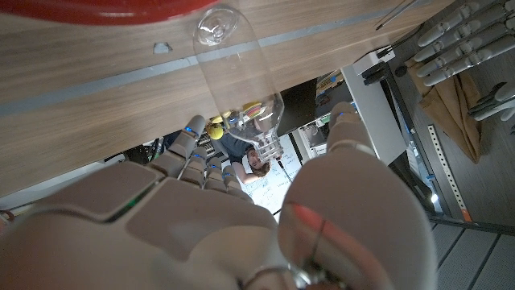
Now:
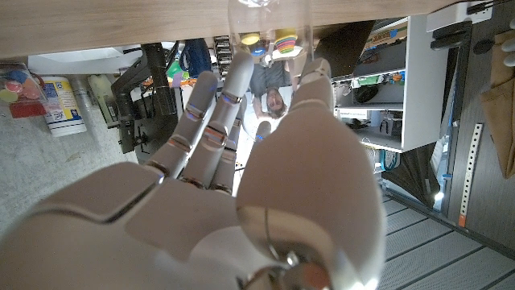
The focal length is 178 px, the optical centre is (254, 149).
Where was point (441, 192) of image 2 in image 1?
[434, 193]
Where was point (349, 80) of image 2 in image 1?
[314, 122]
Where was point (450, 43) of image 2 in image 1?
[377, 78]
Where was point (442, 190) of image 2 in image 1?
[434, 191]
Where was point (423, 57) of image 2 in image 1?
[364, 92]
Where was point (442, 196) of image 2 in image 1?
[437, 197]
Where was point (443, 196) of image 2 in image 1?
[438, 196]
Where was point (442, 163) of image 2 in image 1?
[421, 166]
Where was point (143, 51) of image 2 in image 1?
[125, 155]
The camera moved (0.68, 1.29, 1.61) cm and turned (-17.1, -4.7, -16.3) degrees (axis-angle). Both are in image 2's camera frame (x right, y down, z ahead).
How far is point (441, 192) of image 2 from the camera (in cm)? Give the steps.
Same point in image 1: (434, 193)
Lens distortion: small
Corrected for the turn = (434, 193) rotated by (17.1, 4.7, 16.3) degrees = (438, 192)
Parallax in x = 438 - 441 = -3 px, too small to triangulate
Depth: about 172.3 cm
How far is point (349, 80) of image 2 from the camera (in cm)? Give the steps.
Same point in image 1: (314, 122)
Lens distortion: small, but non-square pixels can throw off triangulation
Depth: about 200.4 cm
